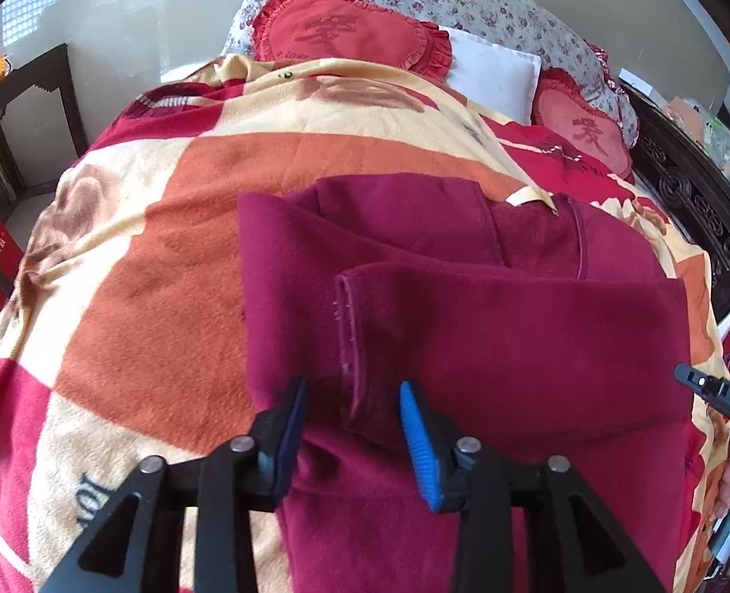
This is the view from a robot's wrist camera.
Question: Is the spot at [159, 439] at less than 0.2 m from the camera?
[1] Yes
[2] No
Answer: 1

Question: Is the white pillow at [491, 79] at less than 0.8 m from the camera?
[1] No
[2] Yes
Answer: 2

Question: Is the checked blanket at [174, 245] at less than 0.12 m from the camera?
[1] No
[2] Yes
Answer: 1

Question: Is the dark red sweater at [466, 325] at less than 0.06 m from the camera?
[1] No
[2] Yes
Answer: 1

Question: Is the cuff at [347, 335] at less than 0.1 m from the camera?
[1] No
[2] Yes
Answer: 1

